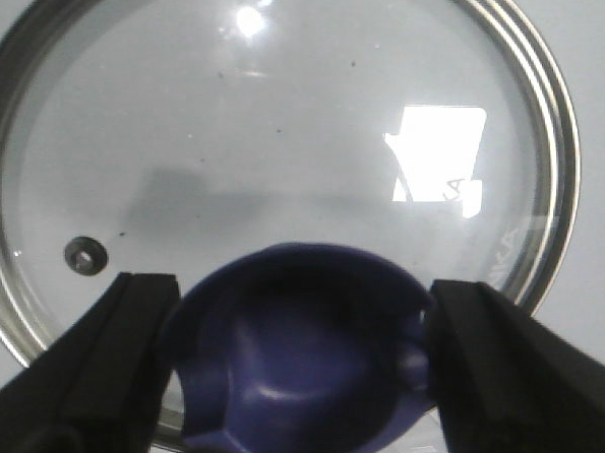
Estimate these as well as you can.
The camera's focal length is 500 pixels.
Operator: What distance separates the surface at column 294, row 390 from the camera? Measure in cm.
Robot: Close to 11.3 cm.
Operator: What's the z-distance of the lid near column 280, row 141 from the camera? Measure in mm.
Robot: About 137 mm.
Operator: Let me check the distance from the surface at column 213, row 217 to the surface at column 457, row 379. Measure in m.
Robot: Around 0.082 m, point to point.
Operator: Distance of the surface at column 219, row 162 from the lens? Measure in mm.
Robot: The surface at column 219, row 162 sits about 138 mm away.
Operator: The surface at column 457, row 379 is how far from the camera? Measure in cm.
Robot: It's about 9.1 cm away.
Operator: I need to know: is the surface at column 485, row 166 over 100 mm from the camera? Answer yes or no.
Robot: Yes
